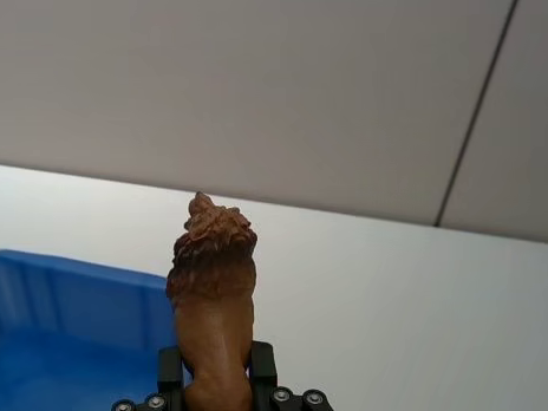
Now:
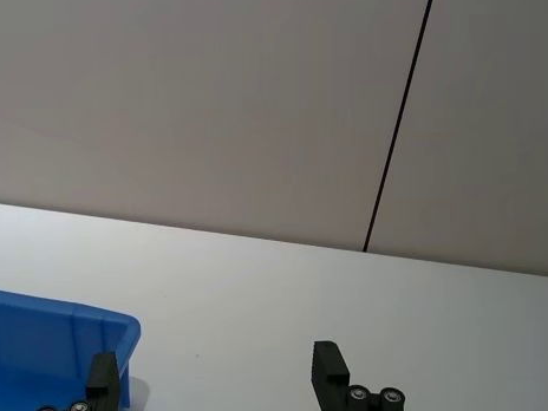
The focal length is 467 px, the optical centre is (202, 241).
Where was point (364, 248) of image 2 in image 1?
[436, 223]
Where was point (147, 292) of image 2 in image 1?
hidden
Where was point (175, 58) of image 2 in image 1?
[243, 17]
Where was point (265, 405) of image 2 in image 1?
[340, 386]
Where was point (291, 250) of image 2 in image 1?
[359, 225]
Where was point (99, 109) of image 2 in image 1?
[161, 73]
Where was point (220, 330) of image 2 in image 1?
[288, 305]
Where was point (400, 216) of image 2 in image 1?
[482, 190]
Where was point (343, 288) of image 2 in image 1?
[417, 266]
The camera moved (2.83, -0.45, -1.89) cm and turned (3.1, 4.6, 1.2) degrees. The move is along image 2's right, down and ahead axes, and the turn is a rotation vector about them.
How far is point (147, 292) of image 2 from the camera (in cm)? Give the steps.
In image 1: hidden, so can't triangulate
Estimated depth ≈ 48.3 cm
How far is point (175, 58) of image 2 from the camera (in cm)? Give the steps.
In image 1: (243, 17)
Lens distortion: small
Corrected for the turn = (243, 17) rotated by (-3.1, -4.6, -1.2) degrees = (201, 48)
Shift in x = 201 - 175 = 26 px
Pixels from centre = 201 - 202 = -1 px
Depth = (focal length · move right - pixels from centre · move ahead) / shift = (467 · 2.83 - (-1) · (-1.89)) / 26 = (1321.61 - 1.89) / 26 = 1319.72 / 26 = 50.8 cm
